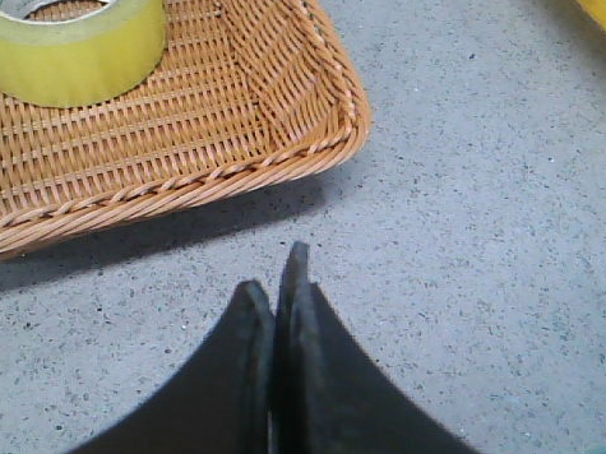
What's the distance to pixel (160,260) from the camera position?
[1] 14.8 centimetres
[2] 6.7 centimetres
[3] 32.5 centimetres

3

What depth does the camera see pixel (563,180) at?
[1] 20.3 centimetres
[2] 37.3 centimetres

2

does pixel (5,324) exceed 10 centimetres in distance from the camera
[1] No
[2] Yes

2

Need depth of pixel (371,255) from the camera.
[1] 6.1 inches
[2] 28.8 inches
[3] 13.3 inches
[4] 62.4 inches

3

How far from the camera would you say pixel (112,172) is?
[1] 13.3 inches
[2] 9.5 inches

1

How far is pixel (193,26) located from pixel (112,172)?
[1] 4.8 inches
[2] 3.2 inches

1

